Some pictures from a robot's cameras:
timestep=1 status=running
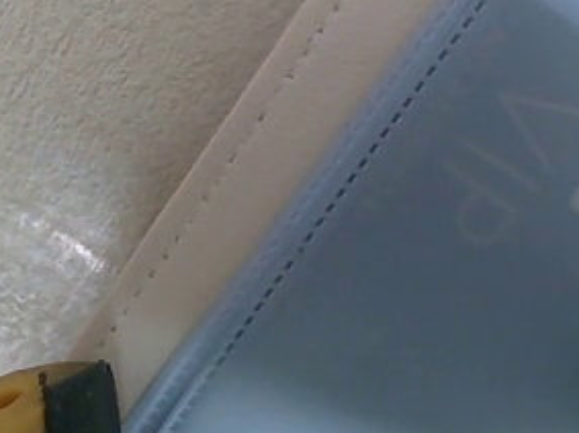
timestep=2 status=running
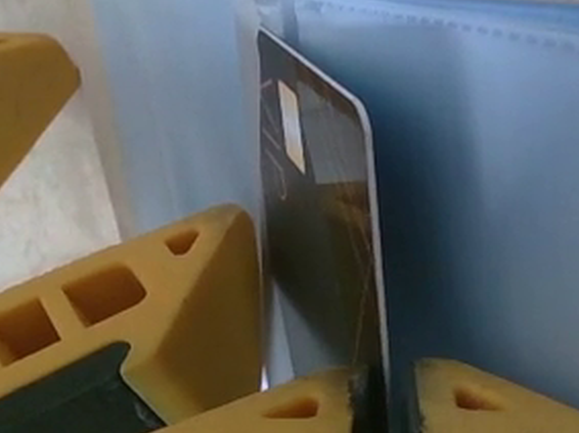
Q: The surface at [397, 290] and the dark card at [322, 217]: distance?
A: 0.015 m
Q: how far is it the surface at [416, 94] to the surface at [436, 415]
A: 0.037 m
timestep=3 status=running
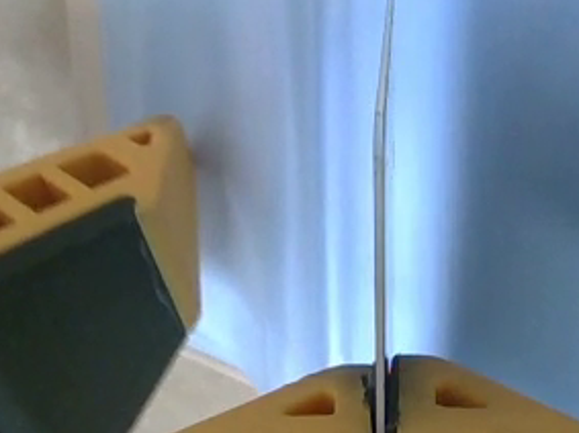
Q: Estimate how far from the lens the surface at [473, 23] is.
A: 0.126 m
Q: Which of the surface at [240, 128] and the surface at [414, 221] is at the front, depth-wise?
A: the surface at [414, 221]
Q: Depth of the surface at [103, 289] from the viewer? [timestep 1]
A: 0.110 m
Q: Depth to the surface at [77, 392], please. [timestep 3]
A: 0.142 m
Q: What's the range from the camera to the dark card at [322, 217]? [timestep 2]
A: 0.107 m
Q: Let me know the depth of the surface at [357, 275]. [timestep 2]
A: 0.098 m
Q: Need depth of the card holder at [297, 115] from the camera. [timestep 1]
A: 0.098 m
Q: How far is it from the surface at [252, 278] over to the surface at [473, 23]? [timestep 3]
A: 0.082 m
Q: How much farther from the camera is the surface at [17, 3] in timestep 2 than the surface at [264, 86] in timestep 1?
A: 0.147 m
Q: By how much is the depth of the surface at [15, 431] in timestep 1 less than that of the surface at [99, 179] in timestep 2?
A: 0.149 m
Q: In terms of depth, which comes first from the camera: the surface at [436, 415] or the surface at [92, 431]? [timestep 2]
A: the surface at [436, 415]
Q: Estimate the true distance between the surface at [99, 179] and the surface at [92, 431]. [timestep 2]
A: 0.130 m
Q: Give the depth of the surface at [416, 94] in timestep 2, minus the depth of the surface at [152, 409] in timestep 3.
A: -0.140 m
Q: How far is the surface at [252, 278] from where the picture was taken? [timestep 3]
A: 0.184 m
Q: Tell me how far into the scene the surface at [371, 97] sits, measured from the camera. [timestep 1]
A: 0.094 m
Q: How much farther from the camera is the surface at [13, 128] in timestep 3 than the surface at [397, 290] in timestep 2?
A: 0.134 m
